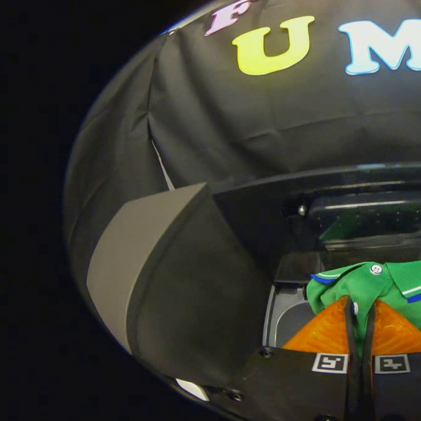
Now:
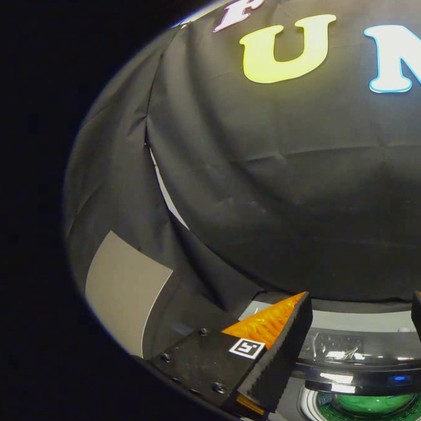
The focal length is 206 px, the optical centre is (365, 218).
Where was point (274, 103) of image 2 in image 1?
[267, 90]
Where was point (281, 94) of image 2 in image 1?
[273, 82]
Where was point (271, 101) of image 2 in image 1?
[265, 88]
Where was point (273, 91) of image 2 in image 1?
[265, 81]
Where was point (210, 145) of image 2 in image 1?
[212, 130]
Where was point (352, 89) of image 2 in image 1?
[331, 74]
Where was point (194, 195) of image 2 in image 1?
[197, 177]
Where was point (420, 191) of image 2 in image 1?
[396, 151]
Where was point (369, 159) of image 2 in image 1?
[350, 127]
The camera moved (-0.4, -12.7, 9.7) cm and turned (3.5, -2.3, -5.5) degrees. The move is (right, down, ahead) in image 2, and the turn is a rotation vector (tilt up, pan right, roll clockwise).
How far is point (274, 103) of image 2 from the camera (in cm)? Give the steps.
Match in image 1: (267, 90)
Lens distortion: too large to triangulate
Depth ≈ 48.5 cm
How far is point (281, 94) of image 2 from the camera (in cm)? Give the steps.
Match in image 1: (273, 82)
Lens distortion: too large to triangulate
Depth ≈ 47.0 cm
